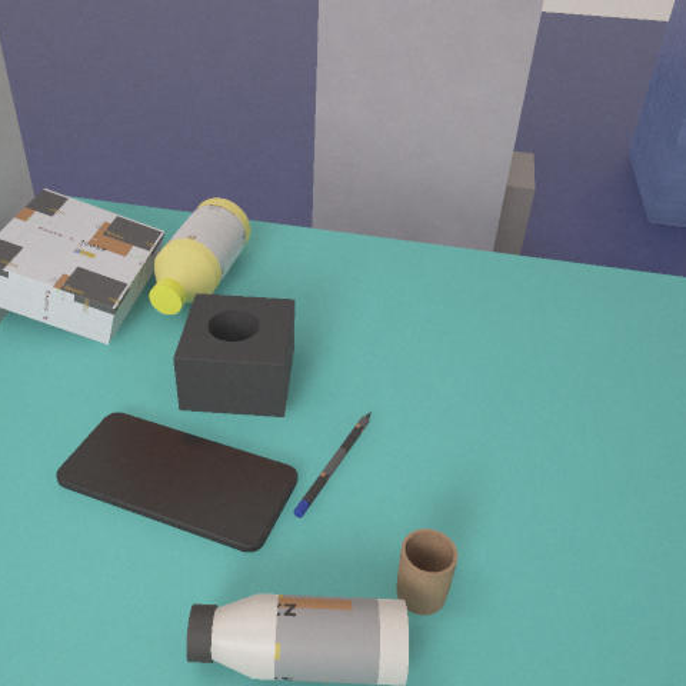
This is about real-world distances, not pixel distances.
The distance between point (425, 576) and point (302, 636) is 3.1 inches.
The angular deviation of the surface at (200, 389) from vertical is 0°.
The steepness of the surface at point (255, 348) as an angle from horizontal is 0°.
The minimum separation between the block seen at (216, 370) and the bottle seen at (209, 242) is 0.9 inches.
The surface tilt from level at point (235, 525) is 0°.
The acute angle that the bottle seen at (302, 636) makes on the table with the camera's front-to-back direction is 87°.
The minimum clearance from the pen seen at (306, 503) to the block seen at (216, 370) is 2.1 inches.
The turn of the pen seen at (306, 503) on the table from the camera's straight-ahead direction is 24°.
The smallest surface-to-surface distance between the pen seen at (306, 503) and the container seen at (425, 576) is 3.0 inches.
